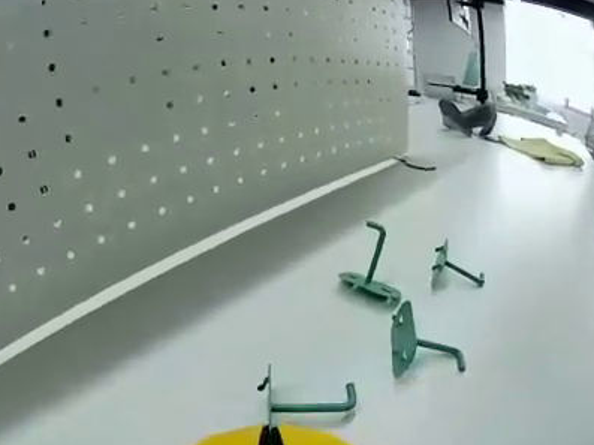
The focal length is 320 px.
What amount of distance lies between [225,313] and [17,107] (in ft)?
0.643

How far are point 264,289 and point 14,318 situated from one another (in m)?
0.190

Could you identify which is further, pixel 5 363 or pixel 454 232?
pixel 454 232

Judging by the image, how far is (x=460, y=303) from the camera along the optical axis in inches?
7.54

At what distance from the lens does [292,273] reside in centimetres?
23.1

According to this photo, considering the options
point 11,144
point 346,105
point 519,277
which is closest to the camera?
point 11,144

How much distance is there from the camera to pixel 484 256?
240 mm

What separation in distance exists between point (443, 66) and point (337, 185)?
5.536 meters

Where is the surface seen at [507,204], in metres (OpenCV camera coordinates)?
(0.268, -0.035, 0.338)

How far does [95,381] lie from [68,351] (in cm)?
4.2

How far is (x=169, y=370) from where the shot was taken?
0.153 m

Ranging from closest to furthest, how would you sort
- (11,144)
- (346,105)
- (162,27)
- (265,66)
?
(11,144), (162,27), (265,66), (346,105)

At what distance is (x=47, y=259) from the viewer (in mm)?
167

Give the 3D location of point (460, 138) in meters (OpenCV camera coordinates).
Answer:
(0.394, -0.216, 0.678)

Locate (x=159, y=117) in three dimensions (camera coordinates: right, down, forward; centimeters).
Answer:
(-9.6, -7.9, 20.5)

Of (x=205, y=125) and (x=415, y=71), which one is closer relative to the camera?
(x=205, y=125)

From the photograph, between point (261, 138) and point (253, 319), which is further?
point (261, 138)

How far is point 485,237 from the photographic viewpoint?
0.269m

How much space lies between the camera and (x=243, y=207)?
0.936ft

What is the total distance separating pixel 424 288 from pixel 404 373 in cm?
7.8

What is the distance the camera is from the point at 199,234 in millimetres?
259

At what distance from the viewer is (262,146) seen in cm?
28.2
